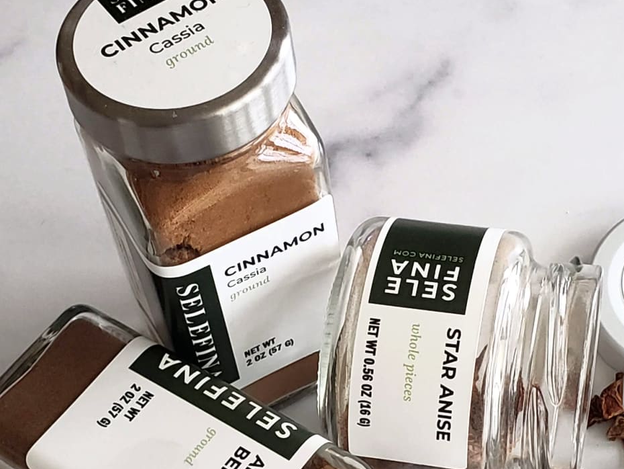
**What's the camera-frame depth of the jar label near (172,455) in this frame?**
384 mm.

